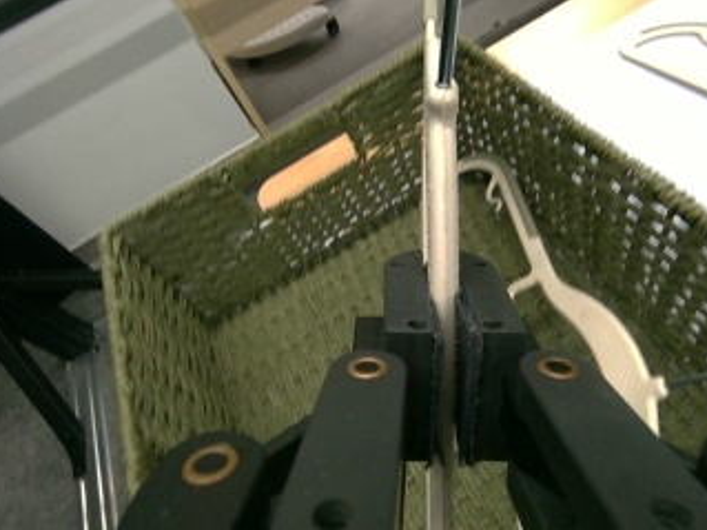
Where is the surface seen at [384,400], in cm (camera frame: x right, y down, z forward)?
(0.4, 1.8, 6.5)

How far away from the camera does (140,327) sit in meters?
0.272

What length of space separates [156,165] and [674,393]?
1.421 meters

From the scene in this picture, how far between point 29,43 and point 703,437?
54.56 inches

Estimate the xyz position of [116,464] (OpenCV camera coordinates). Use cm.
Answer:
(-52.7, 44.5, 110.4)

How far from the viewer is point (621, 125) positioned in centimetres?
36.8

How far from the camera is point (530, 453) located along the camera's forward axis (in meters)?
0.070

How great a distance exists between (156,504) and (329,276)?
32.3cm

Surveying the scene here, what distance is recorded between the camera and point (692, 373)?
0.804 ft

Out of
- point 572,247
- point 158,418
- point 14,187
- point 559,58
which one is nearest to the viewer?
point 158,418

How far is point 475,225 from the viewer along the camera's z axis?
0.357 metres

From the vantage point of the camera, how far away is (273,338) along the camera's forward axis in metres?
0.361

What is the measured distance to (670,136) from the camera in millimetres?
347

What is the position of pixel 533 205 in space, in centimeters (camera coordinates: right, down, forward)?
(12.3, -4.1, 32.0)

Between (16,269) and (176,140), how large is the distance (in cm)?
51.5

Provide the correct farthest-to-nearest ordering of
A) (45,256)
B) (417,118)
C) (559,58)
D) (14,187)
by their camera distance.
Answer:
(14,187), (45,256), (559,58), (417,118)

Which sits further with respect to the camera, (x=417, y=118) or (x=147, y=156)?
(x=147, y=156)

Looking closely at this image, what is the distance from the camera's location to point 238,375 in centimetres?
35.3

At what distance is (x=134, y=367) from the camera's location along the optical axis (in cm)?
24.2

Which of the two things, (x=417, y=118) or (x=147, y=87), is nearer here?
(x=417, y=118)

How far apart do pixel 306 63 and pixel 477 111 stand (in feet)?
5.293

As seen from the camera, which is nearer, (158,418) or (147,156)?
(158,418)

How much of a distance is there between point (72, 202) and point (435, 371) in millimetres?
1523
